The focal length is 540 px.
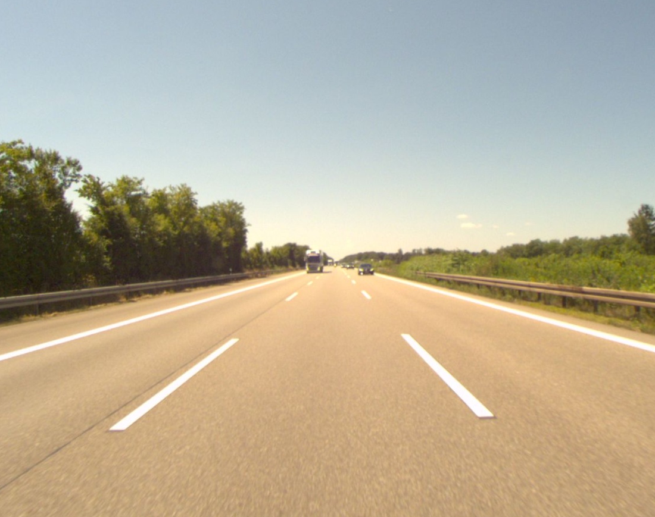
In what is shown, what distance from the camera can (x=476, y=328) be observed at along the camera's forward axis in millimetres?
12759

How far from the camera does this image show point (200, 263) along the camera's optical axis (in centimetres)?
4990

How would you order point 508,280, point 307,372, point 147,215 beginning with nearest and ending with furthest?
point 307,372, point 508,280, point 147,215

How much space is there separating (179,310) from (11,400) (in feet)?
44.6

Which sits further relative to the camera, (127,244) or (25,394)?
(127,244)

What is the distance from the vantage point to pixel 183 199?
1782 inches

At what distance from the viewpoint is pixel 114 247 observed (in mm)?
30863

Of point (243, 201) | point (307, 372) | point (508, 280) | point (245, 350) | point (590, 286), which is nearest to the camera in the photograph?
point (307, 372)

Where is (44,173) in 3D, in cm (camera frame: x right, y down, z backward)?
(-1280, -382, -2479)

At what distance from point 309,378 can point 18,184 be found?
1983cm

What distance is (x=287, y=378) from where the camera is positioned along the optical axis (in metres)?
7.90

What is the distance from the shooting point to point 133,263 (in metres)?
33.2

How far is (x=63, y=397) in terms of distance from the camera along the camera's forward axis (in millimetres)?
7117

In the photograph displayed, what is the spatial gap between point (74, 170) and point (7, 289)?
7.70 metres

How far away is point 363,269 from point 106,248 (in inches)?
1687

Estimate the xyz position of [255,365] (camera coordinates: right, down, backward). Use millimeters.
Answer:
(-1191, 1767, -8871)

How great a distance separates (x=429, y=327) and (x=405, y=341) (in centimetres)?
233

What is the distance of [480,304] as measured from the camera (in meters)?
19.2

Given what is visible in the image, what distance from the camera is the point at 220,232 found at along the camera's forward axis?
5784cm

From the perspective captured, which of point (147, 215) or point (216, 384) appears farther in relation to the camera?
point (147, 215)

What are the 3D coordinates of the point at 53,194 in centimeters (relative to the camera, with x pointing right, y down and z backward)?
(-1235, -285, -2469)

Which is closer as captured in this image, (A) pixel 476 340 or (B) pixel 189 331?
(A) pixel 476 340

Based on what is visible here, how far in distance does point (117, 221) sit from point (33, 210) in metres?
8.46
